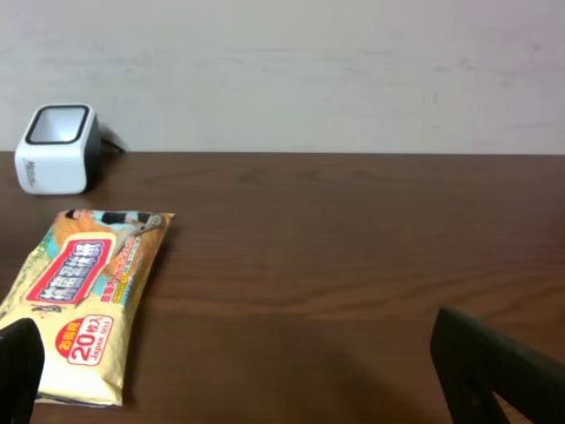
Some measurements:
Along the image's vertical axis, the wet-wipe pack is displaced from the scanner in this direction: down.
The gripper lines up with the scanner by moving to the left.
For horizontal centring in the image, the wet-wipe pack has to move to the right.
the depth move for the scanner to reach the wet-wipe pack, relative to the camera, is closer
